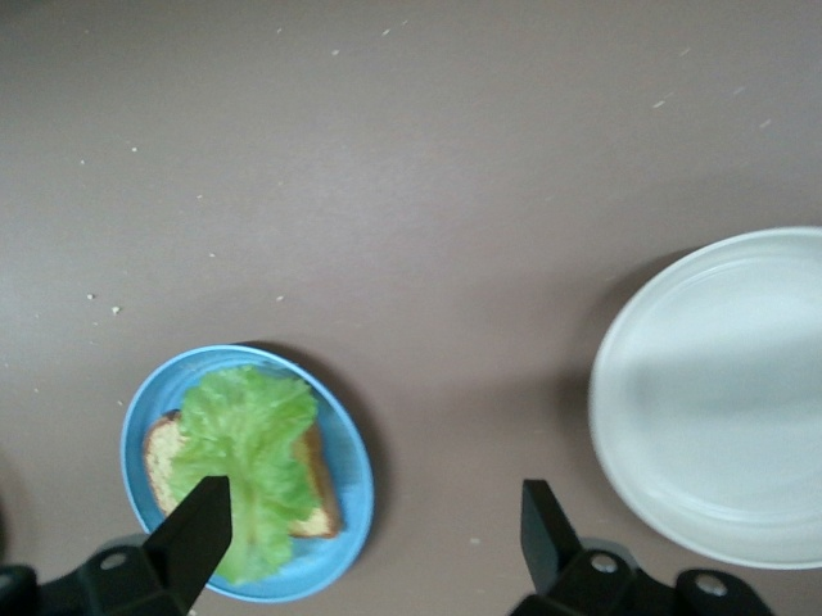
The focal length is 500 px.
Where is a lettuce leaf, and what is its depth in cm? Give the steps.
Pixel: (244, 417)
Opposite edges: (241, 367), (247, 581)
Size in pixels = sqrt((247 - 241)^2 + (581 - 367)^2) = 214 px
Physical size: about 15.2 cm
Distance from the camera = focal length * physical size / size in pixels = 500 * 15.2 / 214 = 35.5 cm
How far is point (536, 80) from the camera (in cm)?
29.9
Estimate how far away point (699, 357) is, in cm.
29.4
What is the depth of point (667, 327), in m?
0.293
